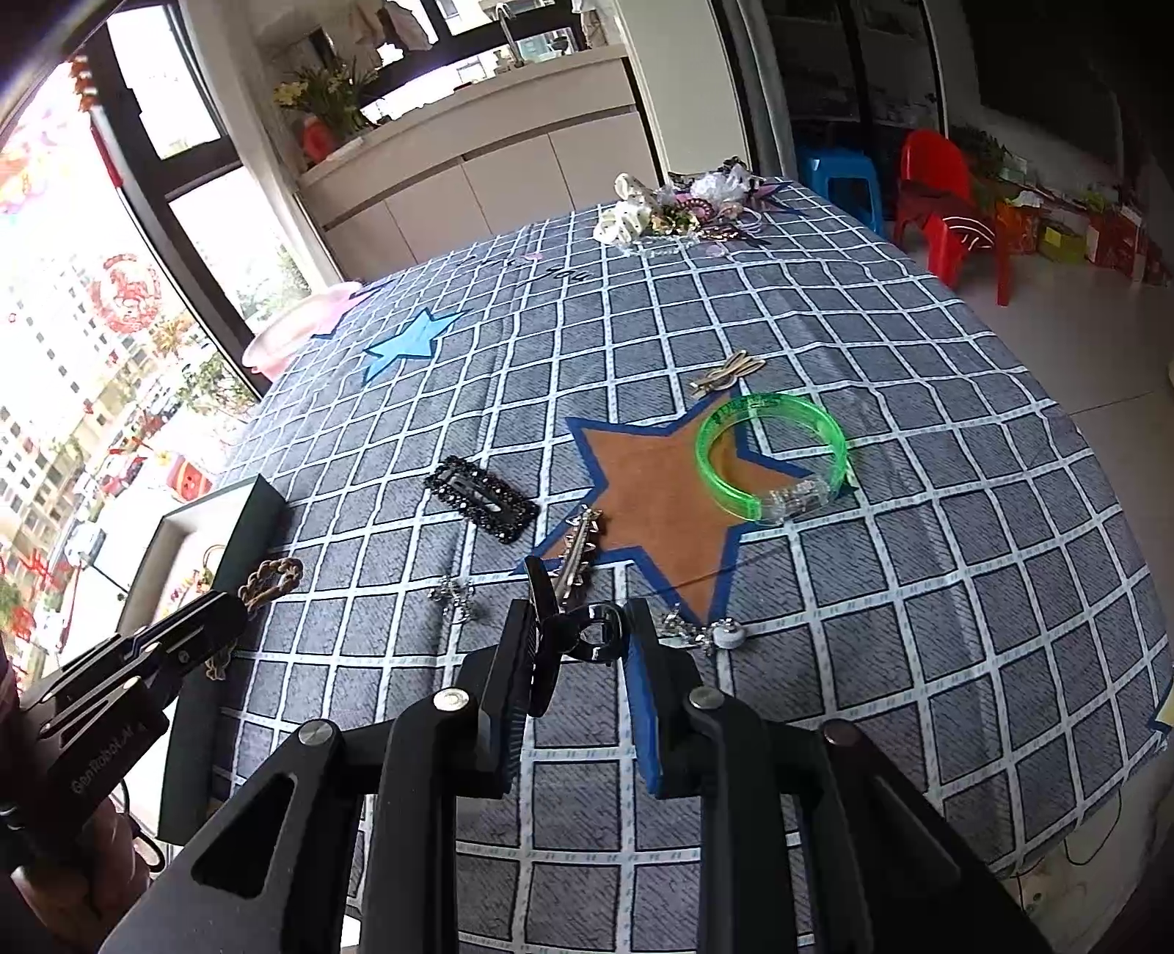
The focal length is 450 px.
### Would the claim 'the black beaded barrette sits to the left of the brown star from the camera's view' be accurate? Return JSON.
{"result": "yes"}

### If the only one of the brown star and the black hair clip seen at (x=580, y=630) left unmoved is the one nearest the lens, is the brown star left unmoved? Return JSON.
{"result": "no"}

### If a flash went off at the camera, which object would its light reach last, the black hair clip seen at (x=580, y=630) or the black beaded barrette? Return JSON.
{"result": "the black beaded barrette"}

